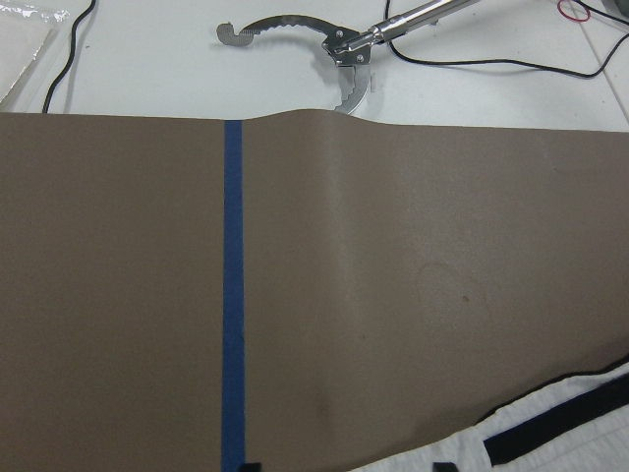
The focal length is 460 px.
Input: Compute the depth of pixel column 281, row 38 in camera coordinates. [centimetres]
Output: 46.4 centimetres
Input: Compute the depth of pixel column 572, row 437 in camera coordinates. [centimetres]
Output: 21.6 centimetres
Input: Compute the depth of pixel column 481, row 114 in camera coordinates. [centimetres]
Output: 45.5 centimetres
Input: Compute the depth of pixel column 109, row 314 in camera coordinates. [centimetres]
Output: 21.4 centimetres
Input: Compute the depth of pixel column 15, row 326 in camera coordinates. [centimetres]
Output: 20.5 centimetres
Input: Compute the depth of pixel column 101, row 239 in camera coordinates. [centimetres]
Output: 23.0 centimetres
